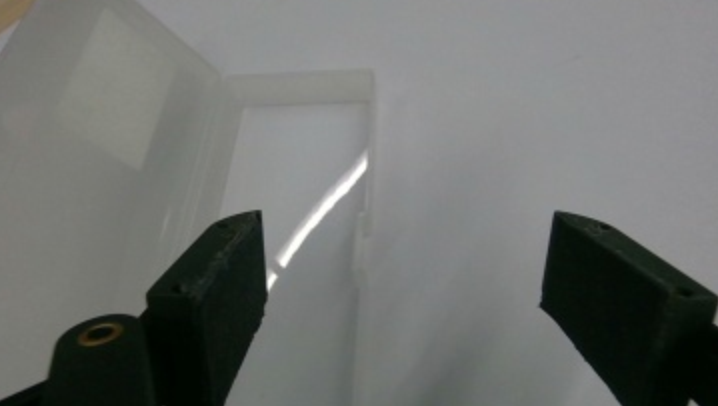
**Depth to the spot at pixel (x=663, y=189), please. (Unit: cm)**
17.4 cm

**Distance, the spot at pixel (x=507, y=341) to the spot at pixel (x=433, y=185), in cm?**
7.1 cm

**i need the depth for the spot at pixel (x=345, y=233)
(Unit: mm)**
185 mm

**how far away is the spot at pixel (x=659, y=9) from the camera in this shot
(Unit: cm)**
22.0 cm

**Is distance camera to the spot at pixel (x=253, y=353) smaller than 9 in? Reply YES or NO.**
YES

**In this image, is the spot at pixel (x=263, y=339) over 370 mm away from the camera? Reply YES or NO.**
NO

